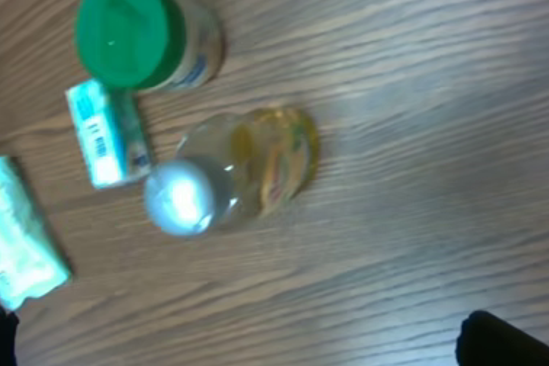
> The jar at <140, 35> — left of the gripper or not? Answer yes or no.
Yes.
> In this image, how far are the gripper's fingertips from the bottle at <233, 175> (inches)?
I'd put it at 4.5 in.
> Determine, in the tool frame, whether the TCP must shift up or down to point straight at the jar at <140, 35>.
You'd move up.
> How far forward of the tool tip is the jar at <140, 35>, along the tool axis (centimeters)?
20.5 cm or so.
